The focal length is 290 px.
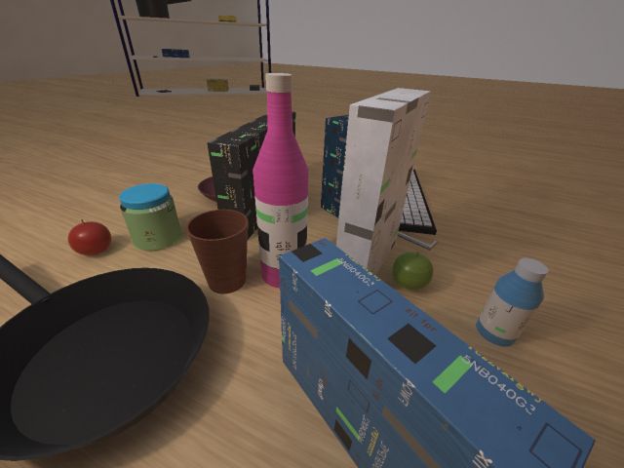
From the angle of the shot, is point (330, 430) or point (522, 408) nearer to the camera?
point (522, 408)

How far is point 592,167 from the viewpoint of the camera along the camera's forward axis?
102.0 centimetres

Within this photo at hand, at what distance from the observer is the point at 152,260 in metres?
0.519

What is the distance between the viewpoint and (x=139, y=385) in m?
0.330

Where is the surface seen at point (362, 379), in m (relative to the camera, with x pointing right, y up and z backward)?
(0.037, -0.109, -0.218)

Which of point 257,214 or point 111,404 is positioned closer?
point 111,404

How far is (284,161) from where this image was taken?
36.6 centimetres

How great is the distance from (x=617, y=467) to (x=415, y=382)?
0.961 ft

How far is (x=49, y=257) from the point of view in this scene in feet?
1.692

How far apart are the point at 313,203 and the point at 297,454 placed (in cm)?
52.7

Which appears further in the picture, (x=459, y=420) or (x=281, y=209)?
(x=281, y=209)

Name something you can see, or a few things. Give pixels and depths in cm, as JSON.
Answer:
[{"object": "cup", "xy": [220, 253], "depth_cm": 40.3}, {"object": "jar", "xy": [150, 216], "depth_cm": 50.1}, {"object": "bottle", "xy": [280, 182], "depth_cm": 37.2}, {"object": "pan", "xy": [93, 356], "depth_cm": 35.8}]

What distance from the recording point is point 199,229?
1.457ft

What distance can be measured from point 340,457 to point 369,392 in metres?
0.120

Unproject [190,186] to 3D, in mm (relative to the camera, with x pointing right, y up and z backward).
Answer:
(-323, 126, -778)

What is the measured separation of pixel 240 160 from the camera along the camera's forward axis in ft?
1.621

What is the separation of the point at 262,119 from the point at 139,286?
415 millimetres

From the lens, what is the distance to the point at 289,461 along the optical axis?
279 millimetres
